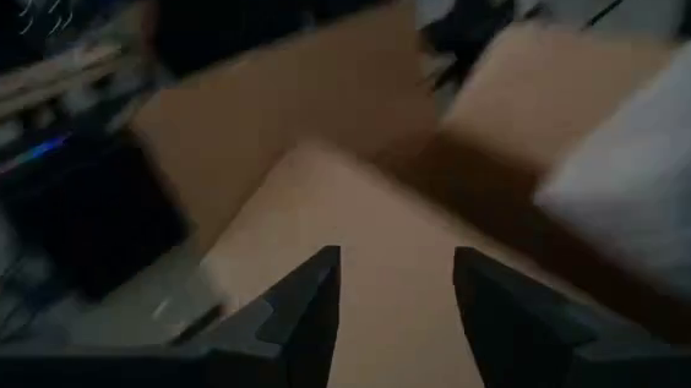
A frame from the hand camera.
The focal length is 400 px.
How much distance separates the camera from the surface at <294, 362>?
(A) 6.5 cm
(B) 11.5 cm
(A) 6.5 cm
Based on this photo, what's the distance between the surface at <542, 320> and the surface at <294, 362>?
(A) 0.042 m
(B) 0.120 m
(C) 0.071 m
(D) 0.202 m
(A) 0.042 m
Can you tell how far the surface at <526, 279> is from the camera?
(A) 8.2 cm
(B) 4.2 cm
(A) 8.2 cm
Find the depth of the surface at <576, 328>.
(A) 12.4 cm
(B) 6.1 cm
(B) 6.1 cm
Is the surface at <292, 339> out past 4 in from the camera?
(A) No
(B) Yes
(A) No
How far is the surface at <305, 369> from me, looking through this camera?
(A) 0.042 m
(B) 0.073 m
(B) 0.073 m
